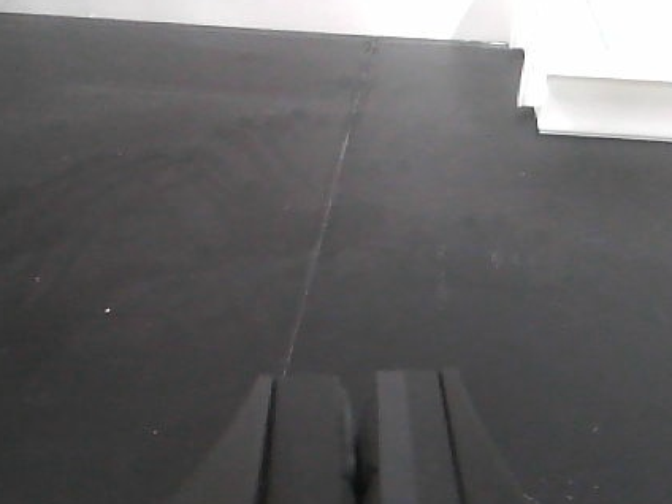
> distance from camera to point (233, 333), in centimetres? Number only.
37.0
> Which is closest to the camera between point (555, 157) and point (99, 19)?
point (555, 157)
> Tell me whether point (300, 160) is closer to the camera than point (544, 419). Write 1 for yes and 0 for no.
0
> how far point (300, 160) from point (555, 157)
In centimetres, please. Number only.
17.3
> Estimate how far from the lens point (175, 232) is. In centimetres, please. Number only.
44.4
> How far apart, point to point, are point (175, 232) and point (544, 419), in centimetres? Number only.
22.7
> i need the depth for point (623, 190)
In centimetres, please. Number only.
48.9
